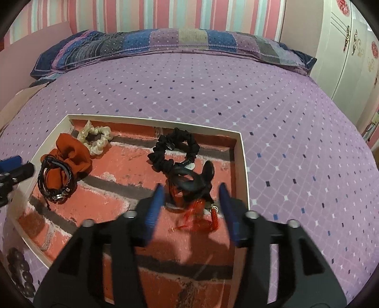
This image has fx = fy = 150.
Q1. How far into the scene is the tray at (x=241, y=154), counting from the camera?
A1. about 17.9cm

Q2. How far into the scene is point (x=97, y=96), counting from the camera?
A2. about 32.7cm

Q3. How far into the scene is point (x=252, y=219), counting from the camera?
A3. about 6.9cm

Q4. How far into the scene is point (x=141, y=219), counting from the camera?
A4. about 7.2cm

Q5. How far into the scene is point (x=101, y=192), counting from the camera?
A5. about 15.9cm

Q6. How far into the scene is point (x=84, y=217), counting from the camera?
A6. about 13.3cm

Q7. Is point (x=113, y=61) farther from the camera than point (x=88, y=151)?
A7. yep

